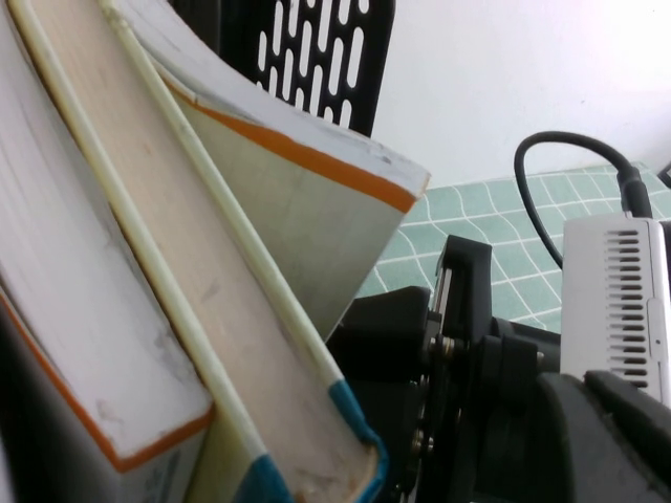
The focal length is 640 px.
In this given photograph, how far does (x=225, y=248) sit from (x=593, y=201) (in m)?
0.709

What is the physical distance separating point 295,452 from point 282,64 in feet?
0.818

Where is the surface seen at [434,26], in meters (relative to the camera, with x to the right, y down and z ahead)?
(0.068, -0.164, 0.454)

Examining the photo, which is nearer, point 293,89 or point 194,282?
point 194,282

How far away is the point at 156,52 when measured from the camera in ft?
0.512

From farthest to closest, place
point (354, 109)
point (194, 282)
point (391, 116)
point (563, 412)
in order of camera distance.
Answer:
point (391, 116) → point (354, 109) → point (194, 282) → point (563, 412)

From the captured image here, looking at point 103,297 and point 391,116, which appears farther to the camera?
point 391,116

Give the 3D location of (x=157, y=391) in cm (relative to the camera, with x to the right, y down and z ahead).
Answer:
(-3.2, 2.4, 11.4)

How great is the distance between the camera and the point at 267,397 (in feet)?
0.389

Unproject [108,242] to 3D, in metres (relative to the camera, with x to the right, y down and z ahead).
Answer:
(-0.045, -0.003, 0.125)

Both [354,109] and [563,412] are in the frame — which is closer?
[563,412]

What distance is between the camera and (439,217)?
2.074 ft

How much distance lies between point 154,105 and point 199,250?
0.134 ft

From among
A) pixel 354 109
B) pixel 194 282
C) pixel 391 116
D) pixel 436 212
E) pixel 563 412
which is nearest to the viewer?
pixel 563 412

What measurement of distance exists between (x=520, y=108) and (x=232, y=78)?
1.600 feet

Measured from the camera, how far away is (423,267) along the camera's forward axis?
1.914ft

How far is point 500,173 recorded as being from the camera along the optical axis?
26.90 inches

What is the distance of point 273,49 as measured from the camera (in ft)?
1.071

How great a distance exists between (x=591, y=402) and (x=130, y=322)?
3.19 inches

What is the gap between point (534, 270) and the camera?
0.637 metres

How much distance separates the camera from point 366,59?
27.5cm

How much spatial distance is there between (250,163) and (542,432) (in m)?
0.092

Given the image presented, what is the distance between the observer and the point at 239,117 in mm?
153
